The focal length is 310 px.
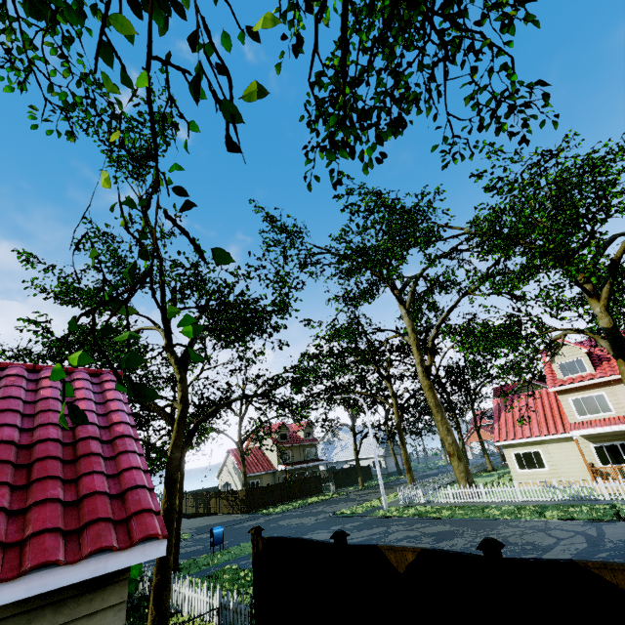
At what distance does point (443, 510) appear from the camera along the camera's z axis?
2031cm

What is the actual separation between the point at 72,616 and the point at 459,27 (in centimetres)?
805

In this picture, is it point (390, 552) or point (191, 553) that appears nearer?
point (390, 552)

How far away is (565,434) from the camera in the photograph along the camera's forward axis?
71.2ft

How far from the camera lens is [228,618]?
8.41m

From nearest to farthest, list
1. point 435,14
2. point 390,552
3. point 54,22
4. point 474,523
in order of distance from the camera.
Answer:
point 54,22 < point 435,14 < point 390,552 < point 474,523

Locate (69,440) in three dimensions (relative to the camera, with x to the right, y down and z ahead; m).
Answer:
(-4.13, 2.18, 5.32)

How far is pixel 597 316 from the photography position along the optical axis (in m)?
9.23

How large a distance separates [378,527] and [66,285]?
2025 cm

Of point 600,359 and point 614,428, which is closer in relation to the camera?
point 614,428

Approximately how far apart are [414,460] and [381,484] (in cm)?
5507

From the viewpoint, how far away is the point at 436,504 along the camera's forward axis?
22.5 m

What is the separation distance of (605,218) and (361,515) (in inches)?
918

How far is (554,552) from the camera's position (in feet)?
37.7

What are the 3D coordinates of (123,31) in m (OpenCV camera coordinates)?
(-0.88, -1.30, 1.45)

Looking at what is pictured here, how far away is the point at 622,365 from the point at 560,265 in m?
3.21

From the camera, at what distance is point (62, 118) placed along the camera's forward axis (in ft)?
26.6

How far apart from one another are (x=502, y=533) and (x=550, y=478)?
11.3 meters

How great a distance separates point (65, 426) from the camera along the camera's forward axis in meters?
1.20

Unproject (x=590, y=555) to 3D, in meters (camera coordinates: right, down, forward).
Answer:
(9.61, 8.40, 10.81)

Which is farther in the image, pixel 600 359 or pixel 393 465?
pixel 393 465

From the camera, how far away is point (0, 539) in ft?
11.7

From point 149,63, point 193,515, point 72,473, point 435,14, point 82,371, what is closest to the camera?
point 149,63
